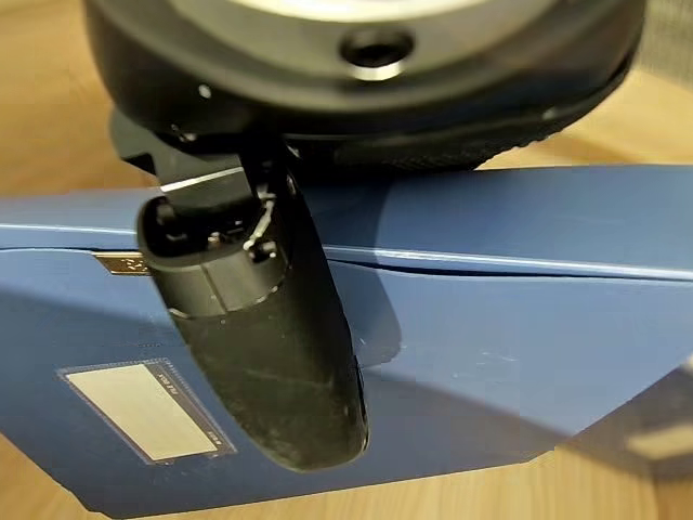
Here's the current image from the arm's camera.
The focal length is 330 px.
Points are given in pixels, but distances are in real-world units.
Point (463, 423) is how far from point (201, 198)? 5.6 inches
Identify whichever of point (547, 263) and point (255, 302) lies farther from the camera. point (547, 263)
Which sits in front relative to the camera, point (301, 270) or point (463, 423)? point (301, 270)
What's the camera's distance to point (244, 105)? 2.0 inches
